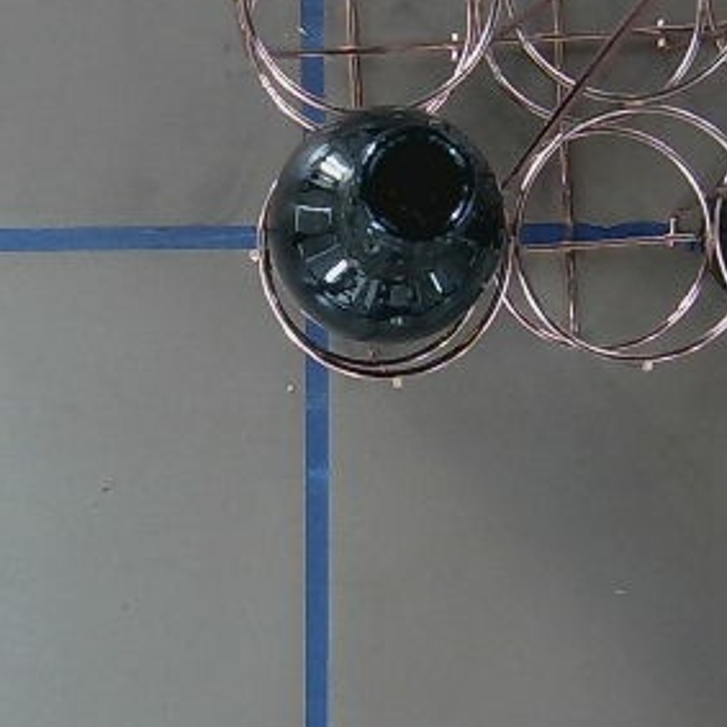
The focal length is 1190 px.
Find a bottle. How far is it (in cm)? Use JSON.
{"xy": [384, 237], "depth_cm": 26.1}
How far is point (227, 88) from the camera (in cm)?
50.8
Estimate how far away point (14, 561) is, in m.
0.525
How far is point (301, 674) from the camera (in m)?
0.532
